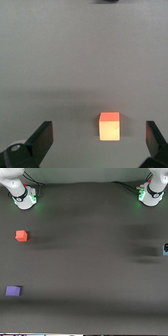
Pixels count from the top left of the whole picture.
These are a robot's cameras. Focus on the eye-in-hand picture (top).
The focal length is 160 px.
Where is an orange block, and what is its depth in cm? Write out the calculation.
Position in the image: (109, 126)
Endpoints: (109, 112), (109, 140)
Apparent size = 140 - 112 = 28 px
Physical size ~ 8.5 cm
Depth = focal length * physical size / apparent size = 160 * 8.5 / 28 = 48.6 cm
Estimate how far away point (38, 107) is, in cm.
53.6
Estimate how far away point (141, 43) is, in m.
0.483
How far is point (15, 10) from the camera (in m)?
0.486
